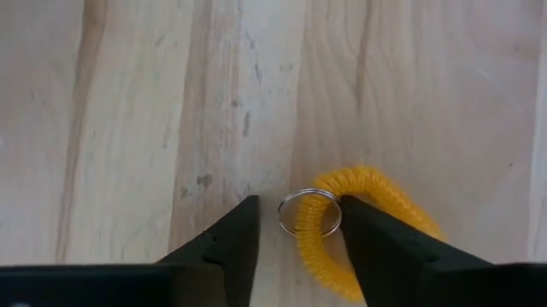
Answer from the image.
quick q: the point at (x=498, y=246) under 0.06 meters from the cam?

no

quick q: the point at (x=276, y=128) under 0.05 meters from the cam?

no

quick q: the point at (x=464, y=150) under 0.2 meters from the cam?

yes

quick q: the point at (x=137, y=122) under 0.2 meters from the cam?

yes

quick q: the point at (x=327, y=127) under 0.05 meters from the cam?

no

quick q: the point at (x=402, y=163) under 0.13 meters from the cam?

yes

